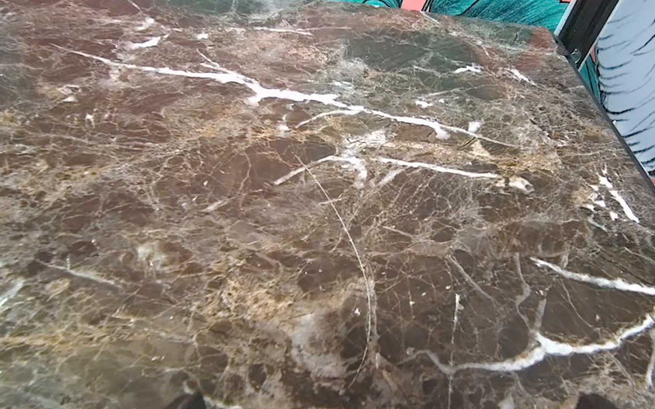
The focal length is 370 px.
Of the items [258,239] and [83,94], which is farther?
[83,94]

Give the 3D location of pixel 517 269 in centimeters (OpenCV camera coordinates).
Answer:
(10.7, 3.5, 19.4)

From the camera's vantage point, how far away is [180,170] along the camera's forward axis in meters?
0.228

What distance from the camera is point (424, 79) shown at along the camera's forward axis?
29.6 cm

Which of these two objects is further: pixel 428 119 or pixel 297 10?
pixel 297 10

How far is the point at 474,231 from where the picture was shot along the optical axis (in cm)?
20.8

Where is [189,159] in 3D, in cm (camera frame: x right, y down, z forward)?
(-7.8, -2.5, 23.3)

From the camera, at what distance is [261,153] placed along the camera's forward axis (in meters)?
0.238

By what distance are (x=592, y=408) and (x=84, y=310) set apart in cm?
19.3

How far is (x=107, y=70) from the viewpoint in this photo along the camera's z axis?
27.8 centimetres

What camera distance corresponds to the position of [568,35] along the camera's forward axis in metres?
0.400

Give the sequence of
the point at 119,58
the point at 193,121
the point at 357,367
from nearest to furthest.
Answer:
1. the point at 357,367
2. the point at 193,121
3. the point at 119,58

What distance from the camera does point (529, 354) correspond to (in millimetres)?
167

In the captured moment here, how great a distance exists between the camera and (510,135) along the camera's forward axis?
0.853ft

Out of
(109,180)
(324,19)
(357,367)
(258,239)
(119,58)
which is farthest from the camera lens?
(324,19)

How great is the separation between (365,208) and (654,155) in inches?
12.04

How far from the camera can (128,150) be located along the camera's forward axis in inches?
9.29

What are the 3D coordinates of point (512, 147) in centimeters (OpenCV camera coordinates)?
(13.6, -3.9, 25.3)

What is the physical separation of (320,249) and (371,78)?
6.05 inches

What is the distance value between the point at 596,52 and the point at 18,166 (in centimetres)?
52.5

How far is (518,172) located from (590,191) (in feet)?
0.170

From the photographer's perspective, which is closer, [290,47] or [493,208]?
[493,208]

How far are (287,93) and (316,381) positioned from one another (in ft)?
0.610
